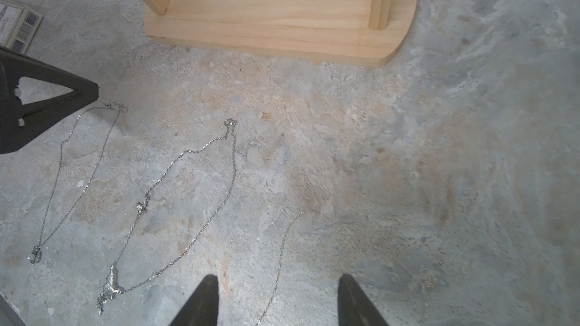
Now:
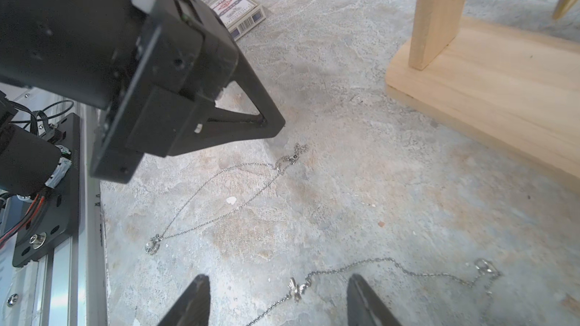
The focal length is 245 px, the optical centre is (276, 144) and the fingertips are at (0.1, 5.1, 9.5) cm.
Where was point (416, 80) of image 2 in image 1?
[163, 23]
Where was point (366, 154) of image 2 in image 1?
[155, 93]
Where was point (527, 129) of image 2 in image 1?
[225, 28]
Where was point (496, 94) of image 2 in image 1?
[206, 11]
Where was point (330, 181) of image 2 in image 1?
[140, 126]
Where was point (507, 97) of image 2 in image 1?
[212, 11]
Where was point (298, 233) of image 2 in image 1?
[132, 173]
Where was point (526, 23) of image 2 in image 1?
out of view
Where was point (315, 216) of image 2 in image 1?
[139, 155]
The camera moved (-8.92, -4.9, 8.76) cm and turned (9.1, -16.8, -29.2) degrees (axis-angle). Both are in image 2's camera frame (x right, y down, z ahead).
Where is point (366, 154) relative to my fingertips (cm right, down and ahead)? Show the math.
In image 1: (155, 93)
Lens distortion: small
With the camera's turn undone = (155, 93) rotated by (-9.1, 16.8, 29.2) degrees = (261, 104)
Parallax in x = 261 − 366 = -105 px
Pixels from centre = 261 − 276 = -15 px
Depth = (focal length × move right − pixels from centre × move ahead) / parallax = (245 × (-8.92) − (-15) × 8.76) / (-105) = (-2185.4 − (-131.4)) / (-105) = -2054 / (-105) = 19.6 cm
Right of the camera = (x − centre x) × depth / focal length = (366 − 276) × 19.6 / 245 = 7.2 cm
Down from the camera = (y − centre y) × depth / focal length = (154 − 144) × 19.6 / 245 = 0.8 cm
Offset = (right, down, depth) − fingertips = (7.2, 0.8, 19.6) − (0.1, 5.1, 9.5) = (7.1, -4.3, 10.1) cm
Would closing now pinch that exact spot? no
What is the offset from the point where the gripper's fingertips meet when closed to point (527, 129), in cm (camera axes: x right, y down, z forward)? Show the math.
In image 1: (225, 28)
Lens distortion: small
With the camera's turn undone = (225, 28) rotated by (-9.1, 16.8, 29.2) degrees = (346, 78)
Parallax in x = 346 − 527 = -181 px
Pixels from centre = 346 − 276 = 70 px
Depth = (focal length × move right − pixels from centre × move ahead) / parallax = (245 × (-8.92) − 70 × 8.76) / (-181) = (-2185.4 − 613.2) / (-181) = -2798.6 / (-181) = 15.5 cm
Right of the camera = (x − centre x) × depth / focal length = (527 − 276) × 15.5 / 245 = 15.9 cm
Down from the camera = (y − centre y) × depth / focal length = (129 − 144) × 15.5 / 245 = -0.9 cm
Offset = (right, down, depth) − fingertips = (15.9, -0.9, 15.5) − (0.1, 5.1, 9.5) = (15.8, -6.0, 6.0) cm
Would closing now pinch that exact spot? no
